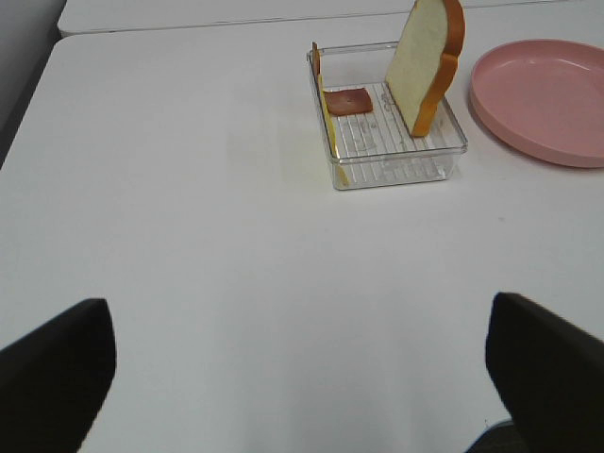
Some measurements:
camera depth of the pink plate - 55.8 cm.
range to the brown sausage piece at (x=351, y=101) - 55.8 cm.
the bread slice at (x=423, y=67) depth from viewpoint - 48.6 cm.
